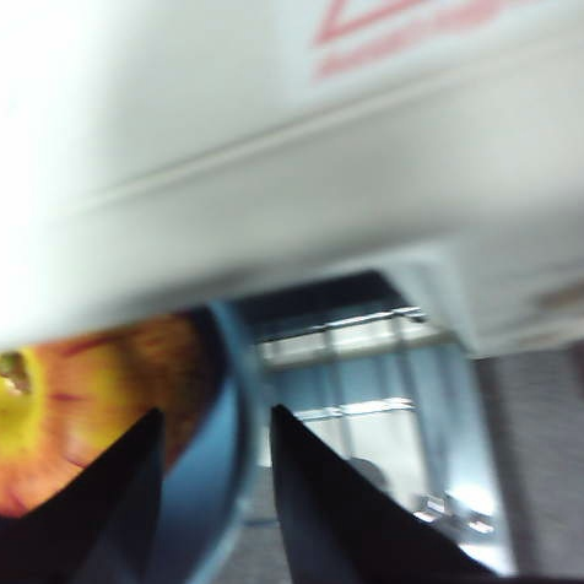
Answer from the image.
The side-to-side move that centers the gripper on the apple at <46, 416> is 40mm left.
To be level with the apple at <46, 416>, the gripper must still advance 6mm.
